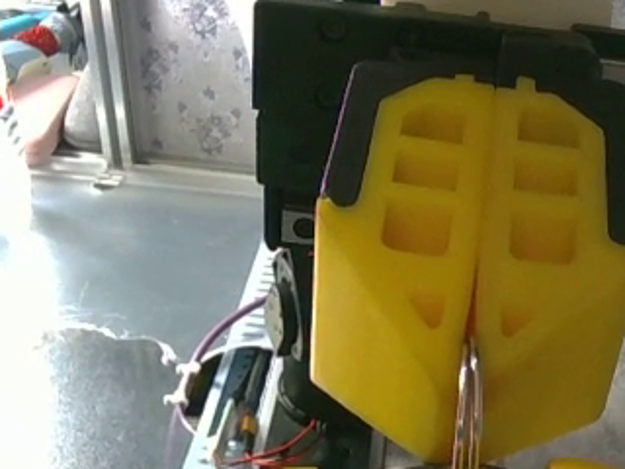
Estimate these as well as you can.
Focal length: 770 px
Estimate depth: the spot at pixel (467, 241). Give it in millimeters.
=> 109 millimeters.
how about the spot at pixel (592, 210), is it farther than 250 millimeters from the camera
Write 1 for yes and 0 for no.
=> 0
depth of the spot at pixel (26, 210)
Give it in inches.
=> I'd estimate 29.1 inches.
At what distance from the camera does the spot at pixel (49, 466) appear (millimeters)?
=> The camera is 520 millimeters from the spot at pixel (49, 466).
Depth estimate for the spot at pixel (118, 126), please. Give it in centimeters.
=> 79.5 centimeters from the camera.
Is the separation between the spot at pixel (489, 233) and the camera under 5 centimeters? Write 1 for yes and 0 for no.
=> 0
